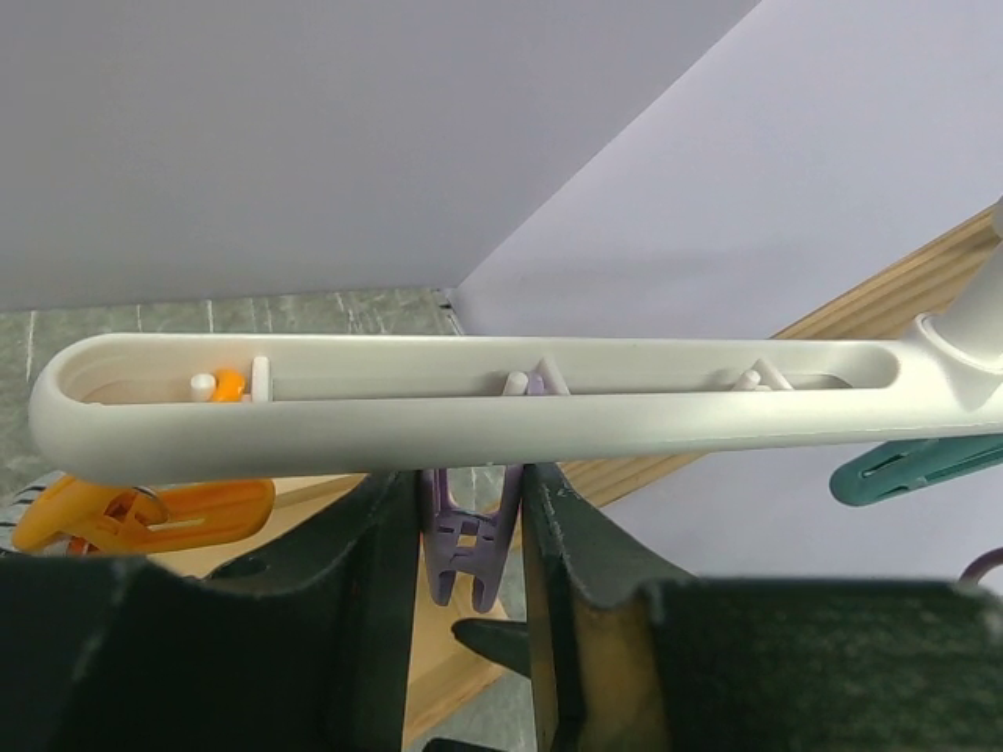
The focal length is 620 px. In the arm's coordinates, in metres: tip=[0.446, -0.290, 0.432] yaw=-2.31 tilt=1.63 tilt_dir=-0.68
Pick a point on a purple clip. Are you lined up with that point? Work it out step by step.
Purple clip: at (467, 541)
Spot straight below the gripper: (474, 452)
Gap right in the image: about 0.005 m
Gap up in the image: about -0.020 m
Image right, in the arm's axes = (cos(yaw), sin(yaw)) = (cos(-2.31), sin(-2.31)) = (-0.674, -0.739)
Image up, in the arm's axes = (-sin(yaw), cos(yaw)) = (0.739, -0.674)
Move = gap right * image right + gap up * image up = 0.005 * (-0.674, -0.739) + (-0.020) * (0.739, -0.674) = (-0.018, 0.010) m
Target = tip + move = (0.446, -0.290) + (-0.018, 0.010) = (0.428, -0.280) m
Length of the move = sqrt((-0.018)^2 + 0.010^2) = 0.021 m
Lined up (within 0.02 m)? 0.021 >= 0.02, so no
